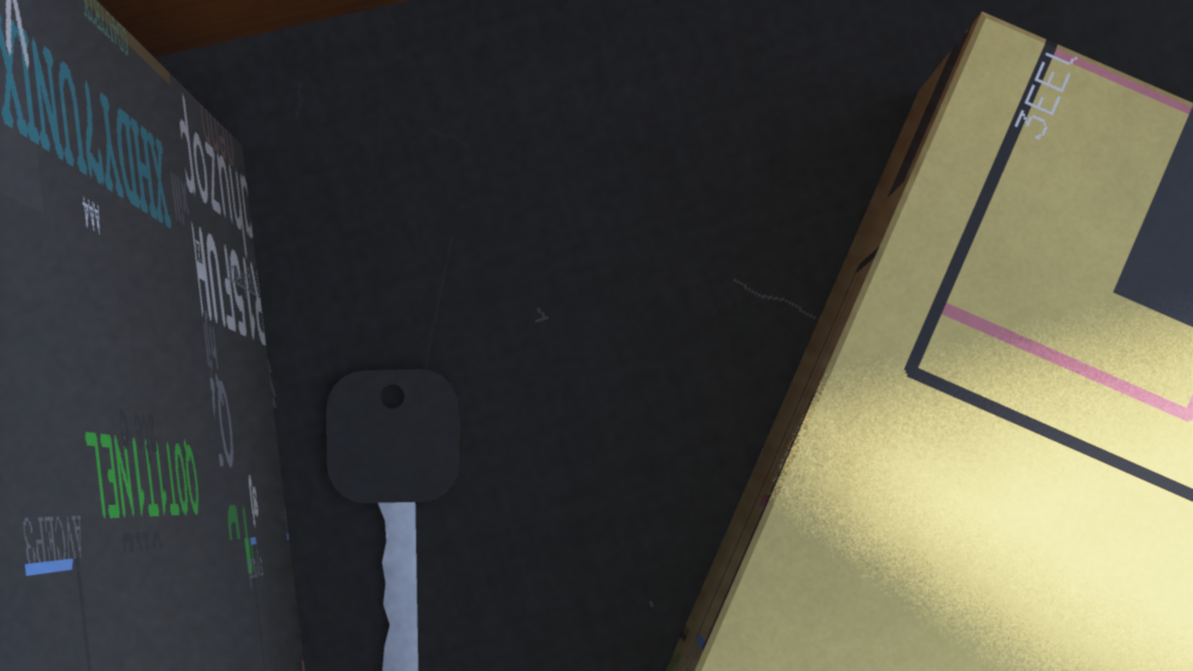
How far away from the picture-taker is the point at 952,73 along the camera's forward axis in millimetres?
333

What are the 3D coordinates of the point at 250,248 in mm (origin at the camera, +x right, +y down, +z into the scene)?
(-57, -14, 386)

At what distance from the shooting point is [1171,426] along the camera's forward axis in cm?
32.4

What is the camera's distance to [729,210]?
0.392 metres

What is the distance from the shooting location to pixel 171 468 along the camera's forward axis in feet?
0.943

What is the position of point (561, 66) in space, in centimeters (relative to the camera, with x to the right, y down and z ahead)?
(-0.6, -4.5, 39.4)

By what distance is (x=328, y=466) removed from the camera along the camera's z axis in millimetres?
386

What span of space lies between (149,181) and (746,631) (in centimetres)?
10.1

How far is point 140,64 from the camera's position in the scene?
0.302m

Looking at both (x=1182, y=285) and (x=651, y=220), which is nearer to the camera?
(x=1182, y=285)

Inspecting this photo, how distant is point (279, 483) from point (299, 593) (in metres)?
0.019

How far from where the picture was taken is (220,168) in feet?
1.191

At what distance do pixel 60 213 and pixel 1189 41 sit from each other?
0.724 ft

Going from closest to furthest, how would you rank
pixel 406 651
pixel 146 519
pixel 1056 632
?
pixel 146 519 → pixel 1056 632 → pixel 406 651

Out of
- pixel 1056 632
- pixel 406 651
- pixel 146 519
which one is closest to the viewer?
pixel 146 519

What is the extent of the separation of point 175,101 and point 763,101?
0.109 meters

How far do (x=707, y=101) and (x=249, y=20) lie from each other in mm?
77

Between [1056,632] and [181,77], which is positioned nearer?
[1056,632]

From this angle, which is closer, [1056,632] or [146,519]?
[146,519]

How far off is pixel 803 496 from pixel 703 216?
8.2 centimetres

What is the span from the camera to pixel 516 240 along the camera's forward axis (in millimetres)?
392

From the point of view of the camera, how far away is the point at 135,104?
29.5cm

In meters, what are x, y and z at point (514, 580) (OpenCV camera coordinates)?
(-0.014, 0.041, 0.388)
